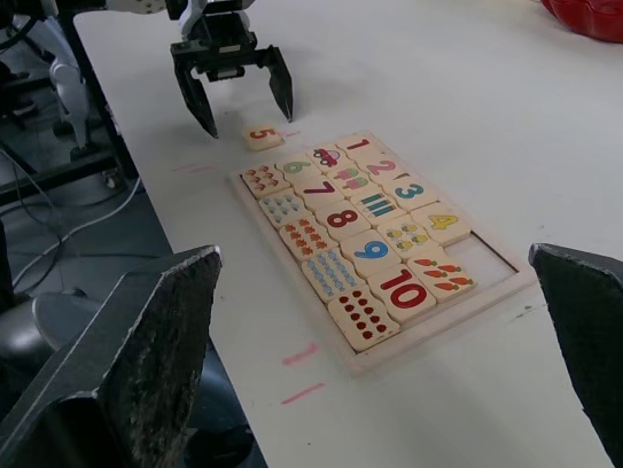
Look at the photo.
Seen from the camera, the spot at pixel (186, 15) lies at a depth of 0.40 m.
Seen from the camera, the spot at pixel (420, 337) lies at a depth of 0.24 m.
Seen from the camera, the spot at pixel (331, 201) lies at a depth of 0.33 m.
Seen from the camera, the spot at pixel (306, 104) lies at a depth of 0.45 m.
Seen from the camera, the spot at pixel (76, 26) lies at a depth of 0.71 m.
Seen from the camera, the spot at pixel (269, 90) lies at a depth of 0.48 m.
